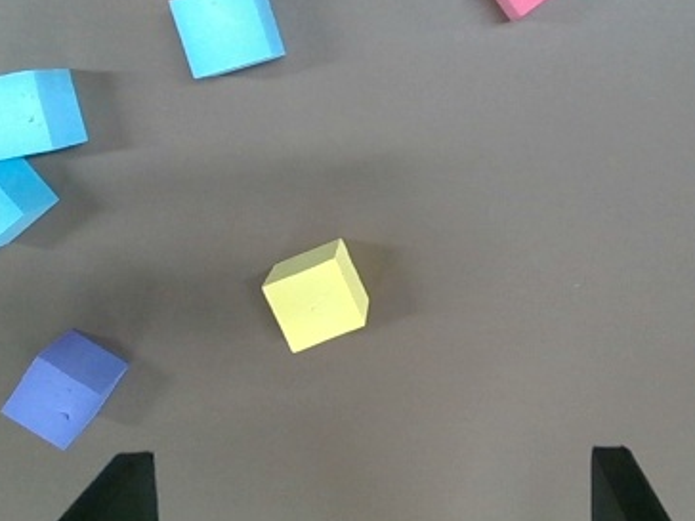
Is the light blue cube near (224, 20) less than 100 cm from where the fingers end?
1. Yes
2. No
1. Yes
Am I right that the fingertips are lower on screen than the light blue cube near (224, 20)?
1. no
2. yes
2. yes
